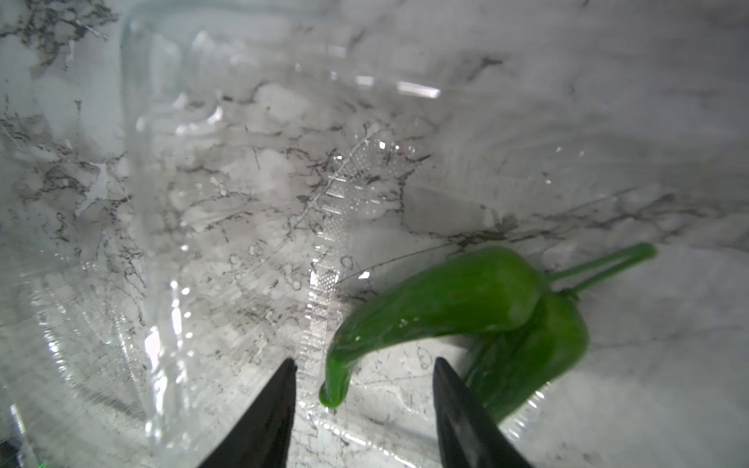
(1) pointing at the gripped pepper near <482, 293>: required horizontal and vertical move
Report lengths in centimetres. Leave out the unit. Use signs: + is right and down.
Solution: [3.7, -3.3]
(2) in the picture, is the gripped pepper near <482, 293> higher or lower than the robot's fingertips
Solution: higher
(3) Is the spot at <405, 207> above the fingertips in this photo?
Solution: yes
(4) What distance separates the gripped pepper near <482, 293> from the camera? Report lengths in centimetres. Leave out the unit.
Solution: 8.3
